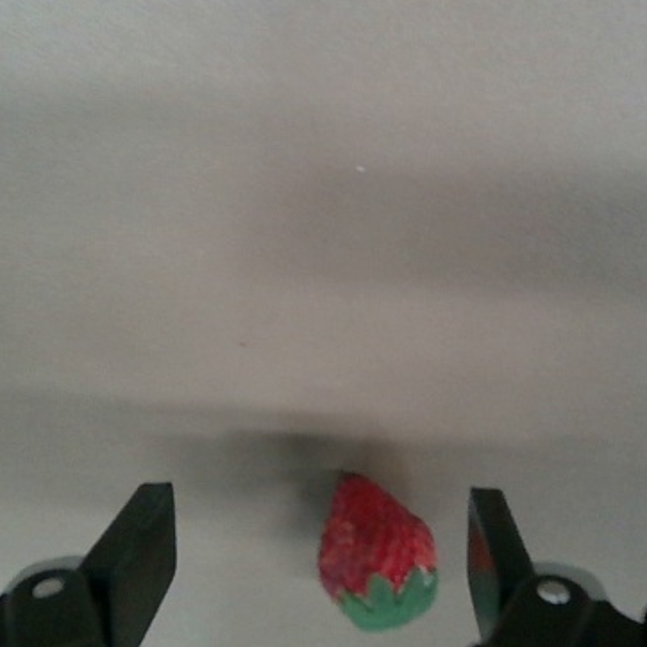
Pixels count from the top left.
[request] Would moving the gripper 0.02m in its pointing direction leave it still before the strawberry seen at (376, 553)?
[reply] nope
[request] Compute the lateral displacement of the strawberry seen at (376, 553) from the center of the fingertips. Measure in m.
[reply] right 0.012m
